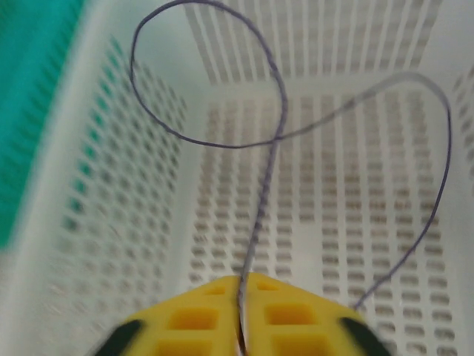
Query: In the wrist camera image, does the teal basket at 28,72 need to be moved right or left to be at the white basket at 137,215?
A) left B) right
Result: B
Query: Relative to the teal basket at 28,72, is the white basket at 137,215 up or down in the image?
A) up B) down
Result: B
